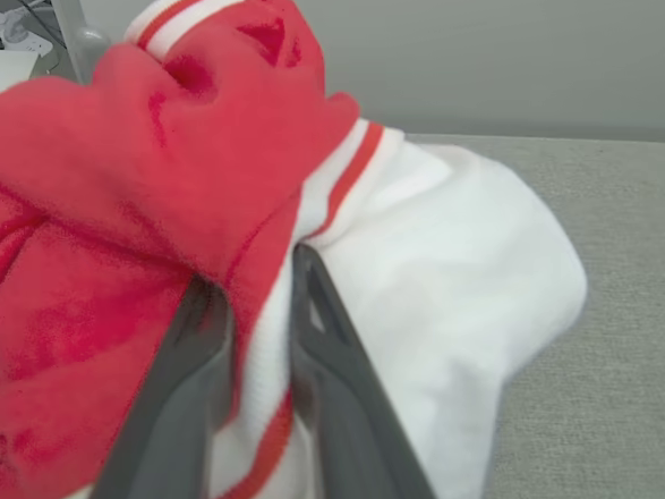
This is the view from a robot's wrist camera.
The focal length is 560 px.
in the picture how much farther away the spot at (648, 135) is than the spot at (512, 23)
119 mm behind.

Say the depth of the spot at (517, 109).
Approximately 621 mm.

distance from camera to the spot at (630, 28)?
Depth: 534 mm.

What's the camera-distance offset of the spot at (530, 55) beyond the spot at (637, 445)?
By about 299 mm.

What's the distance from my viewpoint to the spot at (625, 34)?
540 mm from the camera.

